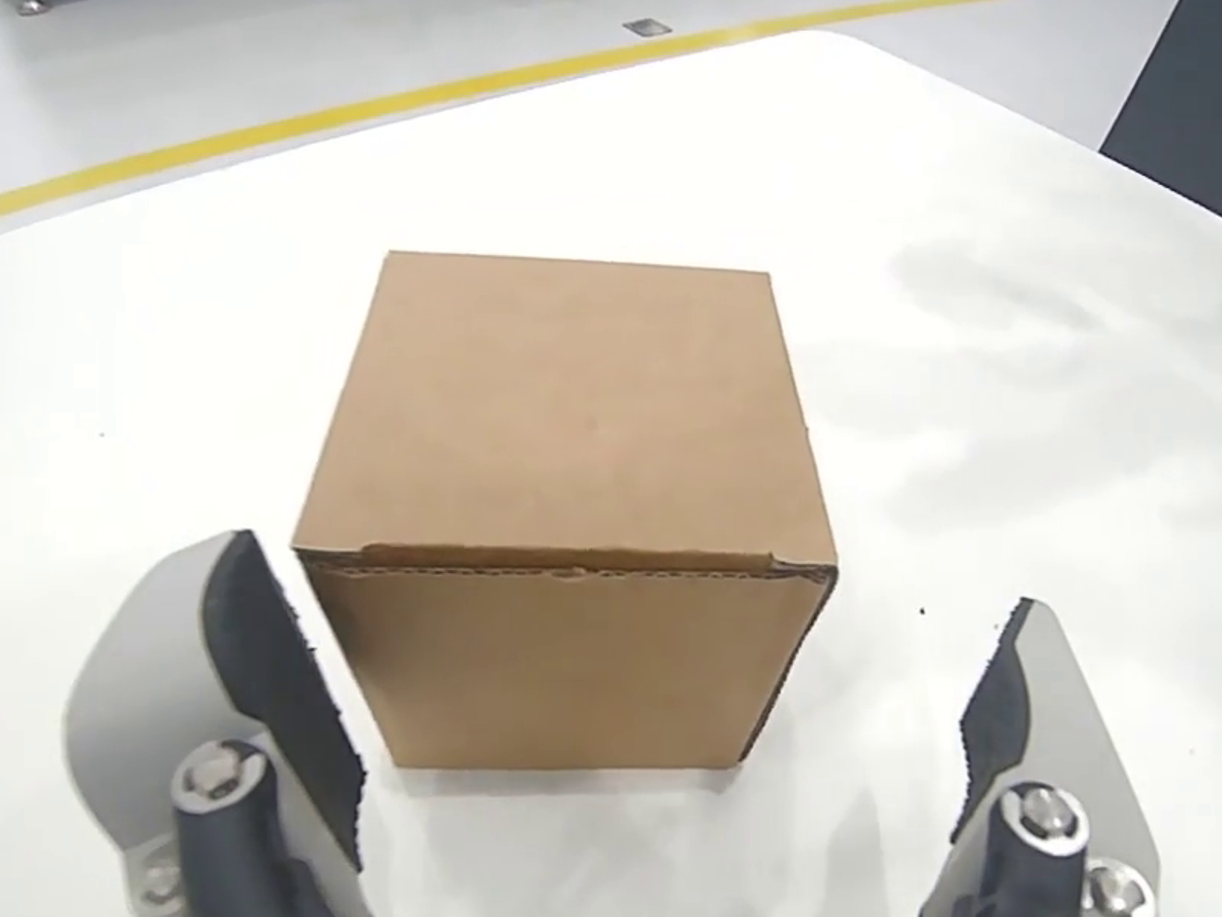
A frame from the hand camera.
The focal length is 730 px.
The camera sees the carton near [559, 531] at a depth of 11.3 cm.
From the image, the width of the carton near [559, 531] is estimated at 8.3 cm.
